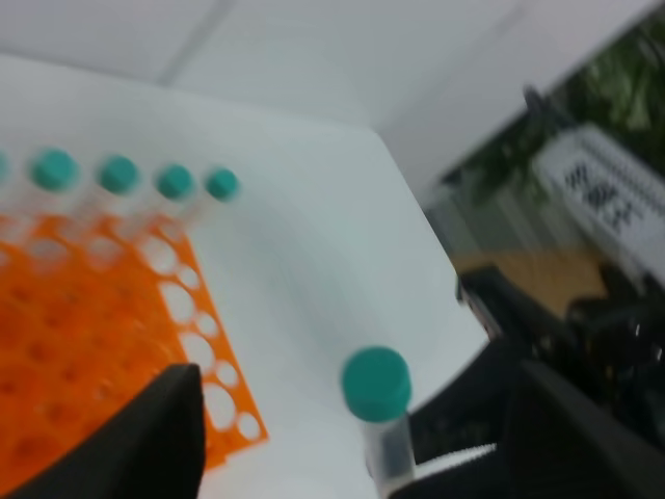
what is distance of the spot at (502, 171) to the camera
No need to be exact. 164 cm.
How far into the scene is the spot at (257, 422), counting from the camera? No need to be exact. 39 cm.
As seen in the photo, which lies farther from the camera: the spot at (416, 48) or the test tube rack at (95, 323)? The spot at (416, 48).
